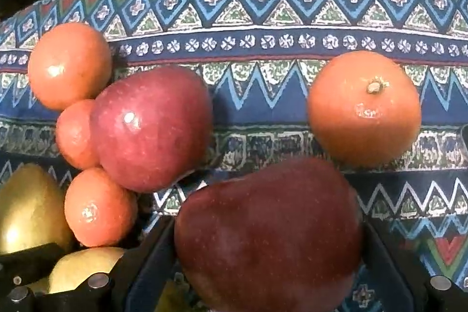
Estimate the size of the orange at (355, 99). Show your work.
Real size ≈ 6.1 cm
Edges: (325, 65), (402, 154)
Size in pixels = √((402 - 325)² + (154 - 65)²) = 118 px
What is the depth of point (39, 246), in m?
0.123
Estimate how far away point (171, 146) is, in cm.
13.1
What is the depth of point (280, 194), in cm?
8.9
